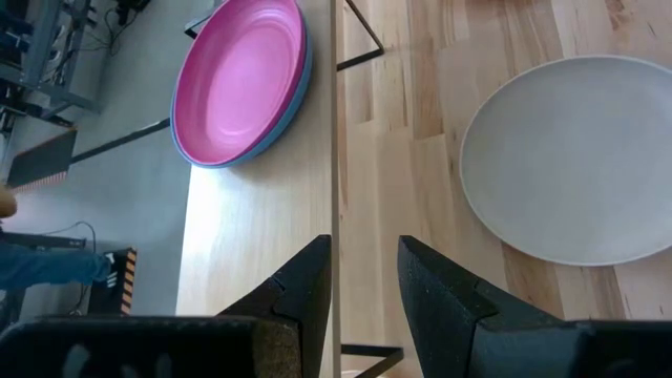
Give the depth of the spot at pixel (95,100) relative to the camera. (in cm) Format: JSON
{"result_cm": 321.9}
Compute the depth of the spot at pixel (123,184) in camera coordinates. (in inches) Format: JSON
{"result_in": 95.7}
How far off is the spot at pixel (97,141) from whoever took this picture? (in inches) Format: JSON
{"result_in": 117.1}
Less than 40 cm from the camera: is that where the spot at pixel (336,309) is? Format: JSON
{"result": true}
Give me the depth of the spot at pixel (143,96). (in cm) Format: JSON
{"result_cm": 274.3}
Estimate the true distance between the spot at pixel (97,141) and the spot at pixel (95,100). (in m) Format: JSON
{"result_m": 0.531}
